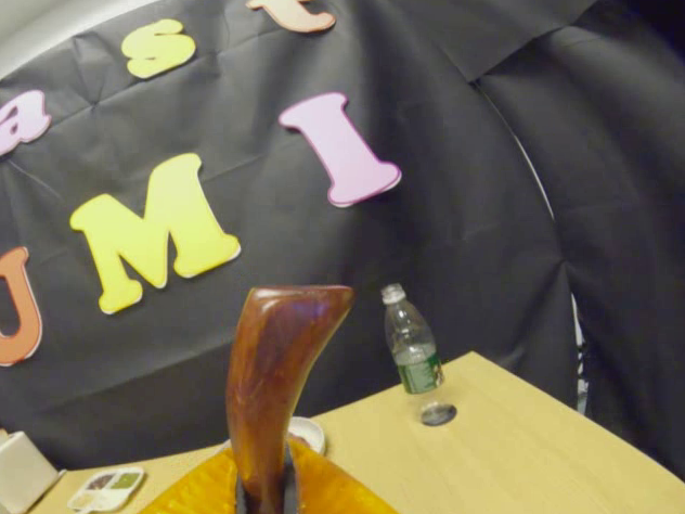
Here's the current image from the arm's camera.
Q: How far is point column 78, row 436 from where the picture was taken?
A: 55.1 cm
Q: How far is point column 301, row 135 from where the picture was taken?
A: 74.2 cm
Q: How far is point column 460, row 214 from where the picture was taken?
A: 77.2 cm
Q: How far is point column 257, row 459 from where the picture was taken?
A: 8.9 cm
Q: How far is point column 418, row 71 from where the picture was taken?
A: 78.4 cm
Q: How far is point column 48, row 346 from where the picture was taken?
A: 56.8 cm
